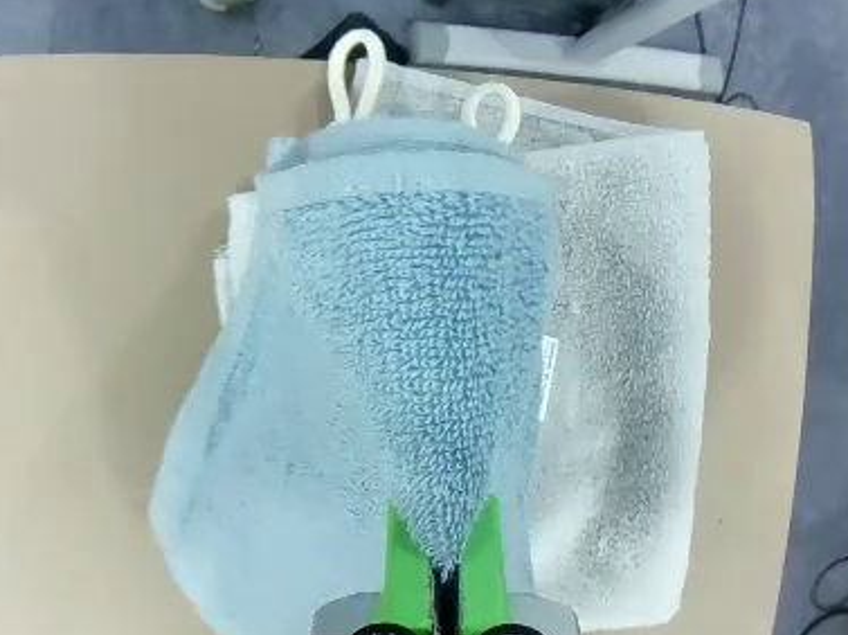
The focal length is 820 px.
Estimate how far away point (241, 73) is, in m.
0.289
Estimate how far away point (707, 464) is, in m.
0.339
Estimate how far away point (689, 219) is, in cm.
29.1
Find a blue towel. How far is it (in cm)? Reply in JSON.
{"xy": [367, 383], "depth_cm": 13.5}
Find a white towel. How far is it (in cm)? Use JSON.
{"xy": [612, 510], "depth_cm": 29.9}
